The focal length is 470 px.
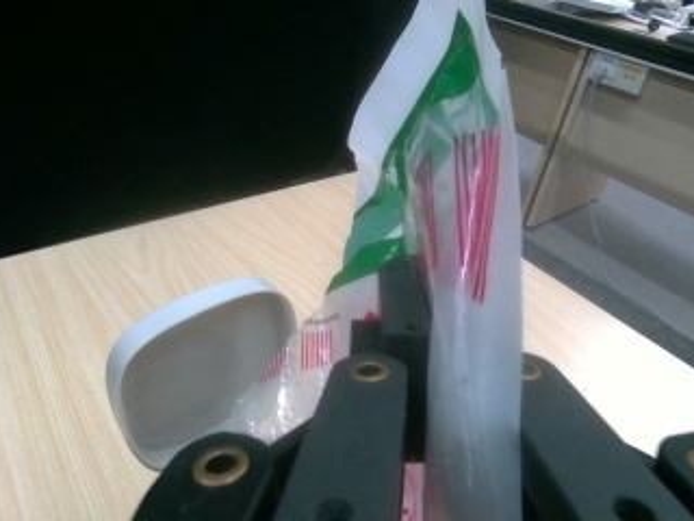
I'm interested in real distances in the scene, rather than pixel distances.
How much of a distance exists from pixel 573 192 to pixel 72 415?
6.238 ft

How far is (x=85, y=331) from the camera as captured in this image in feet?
1.268

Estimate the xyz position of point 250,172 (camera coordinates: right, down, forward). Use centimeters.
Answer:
(-17.6, -16.2, 87.8)

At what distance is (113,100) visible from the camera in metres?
0.700

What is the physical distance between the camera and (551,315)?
1.506 ft

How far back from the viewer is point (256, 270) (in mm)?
466

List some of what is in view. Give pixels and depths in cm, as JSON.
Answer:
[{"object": "lid", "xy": [200, 367], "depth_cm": 18.5}]

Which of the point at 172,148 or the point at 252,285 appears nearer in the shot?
the point at 252,285

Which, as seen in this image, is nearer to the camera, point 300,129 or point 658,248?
point 300,129

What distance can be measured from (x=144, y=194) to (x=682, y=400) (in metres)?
0.784

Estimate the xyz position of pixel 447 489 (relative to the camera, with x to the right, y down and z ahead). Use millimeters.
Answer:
(15, 33, 68)

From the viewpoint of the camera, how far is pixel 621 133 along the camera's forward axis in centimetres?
145.4

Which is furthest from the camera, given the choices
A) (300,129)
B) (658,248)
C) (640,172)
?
(658,248)

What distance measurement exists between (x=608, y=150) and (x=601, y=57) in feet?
0.968

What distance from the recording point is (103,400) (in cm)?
33.9

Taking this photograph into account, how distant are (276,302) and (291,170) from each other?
2.486ft

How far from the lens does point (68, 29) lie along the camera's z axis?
62.5cm

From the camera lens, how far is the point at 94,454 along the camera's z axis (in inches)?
12.10
